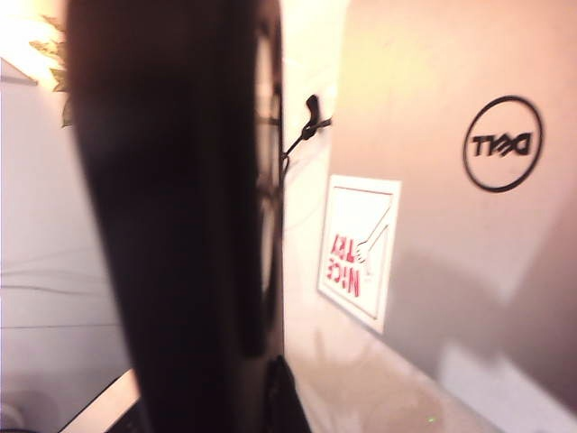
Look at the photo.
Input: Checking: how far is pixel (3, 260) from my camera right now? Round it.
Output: 1.04 meters from the camera.
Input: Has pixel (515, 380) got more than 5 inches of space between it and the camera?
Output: Yes.
